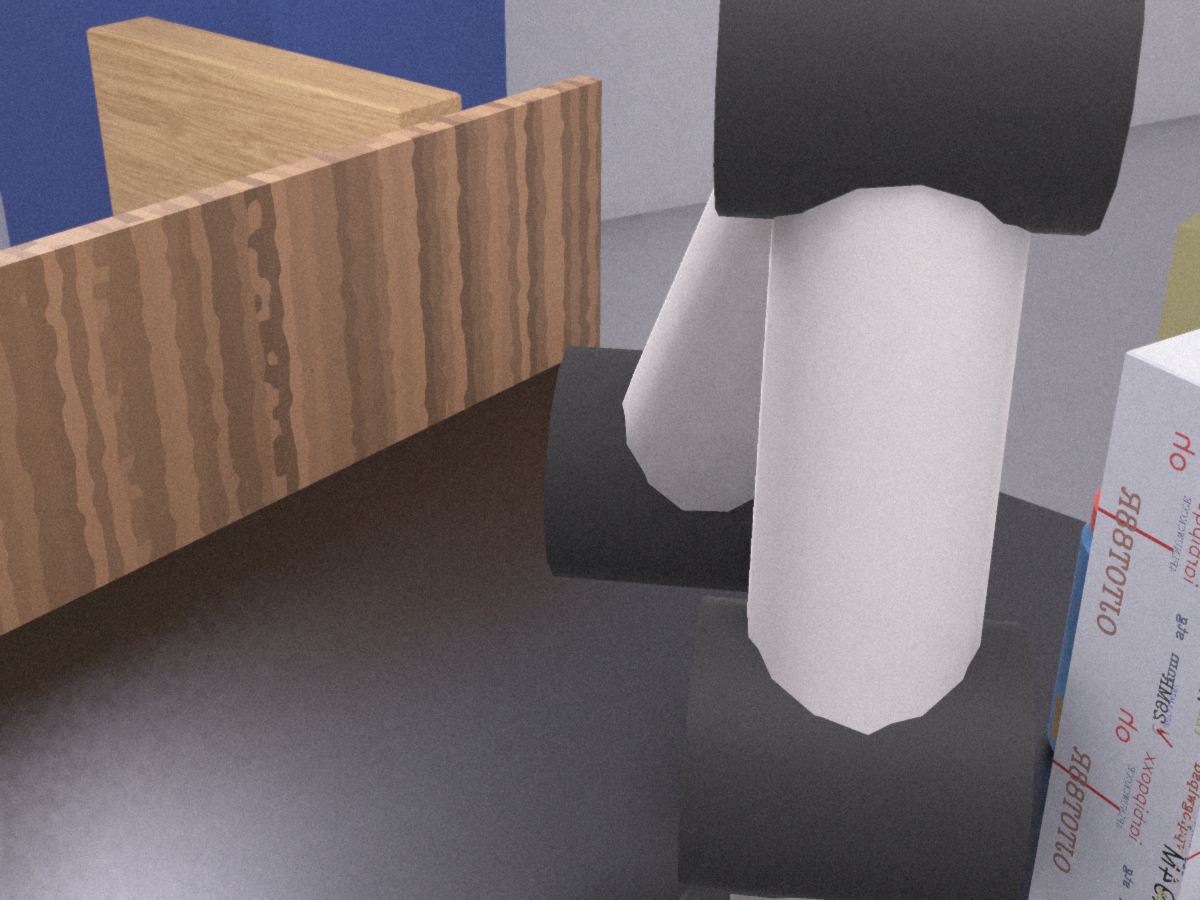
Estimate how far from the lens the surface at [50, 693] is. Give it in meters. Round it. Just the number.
0.80
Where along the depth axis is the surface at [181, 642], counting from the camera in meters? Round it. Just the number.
0.84
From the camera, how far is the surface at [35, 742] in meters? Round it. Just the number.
0.77
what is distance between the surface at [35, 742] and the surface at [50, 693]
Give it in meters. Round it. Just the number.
0.04
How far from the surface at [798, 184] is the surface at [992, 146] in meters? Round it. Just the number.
0.05
